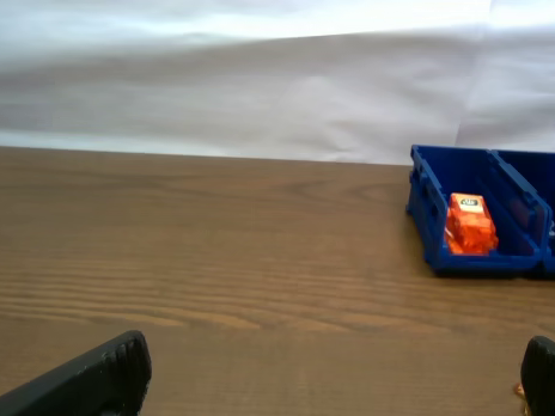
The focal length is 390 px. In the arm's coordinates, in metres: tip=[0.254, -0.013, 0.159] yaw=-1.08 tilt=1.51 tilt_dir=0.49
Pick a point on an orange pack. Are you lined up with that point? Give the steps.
Orange pack: at (470, 227)
Spot straight below the gripper: below the image
Gap right in the image ≈ 0.136 m
Gap up in the image ≈ 0.279 m
Image right, in the arm's axes = (cos(yaw), sin(yaw)) = (cos(-1.08), sin(-1.08)) = (0.471, -0.882)
Image up, in the arm's axes = (-sin(yaw), cos(yaw)) = (0.882, 0.471)
Move = gap right × image right + gap up × image up = 0.136 × (0.471, -0.882) + 0.279 × (0.882, 0.471) = (0.310, 0.011) m
New position = tip + move = (0.254, -0.013) + (0.310, 0.011) = (0.564, -0.002) m
Length of the move = √(0.310² + 0.011²) = 0.310 m
Lined up (within 0.02 m)? 0.310 ≥ 0.02, so no
